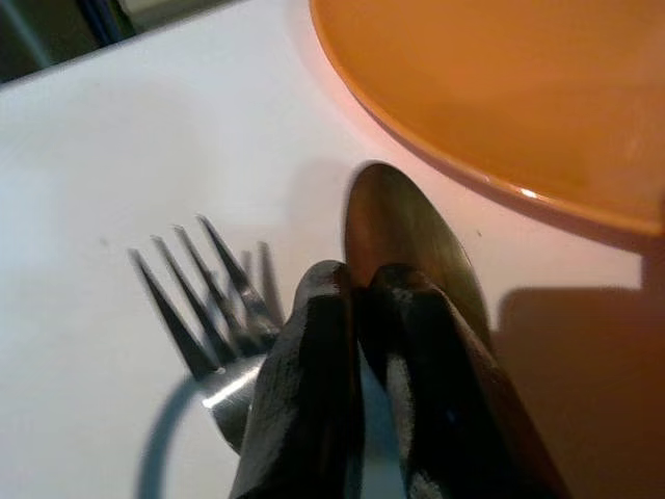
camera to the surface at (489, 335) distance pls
11.4 cm
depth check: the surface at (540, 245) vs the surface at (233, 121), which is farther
the surface at (233, 121)
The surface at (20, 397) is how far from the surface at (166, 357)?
4.1 cm
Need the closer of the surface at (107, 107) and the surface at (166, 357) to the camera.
the surface at (166, 357)
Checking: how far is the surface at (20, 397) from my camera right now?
11.4 cm
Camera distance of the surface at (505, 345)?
11.2 cm
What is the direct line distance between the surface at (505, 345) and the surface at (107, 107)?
17.9 cm
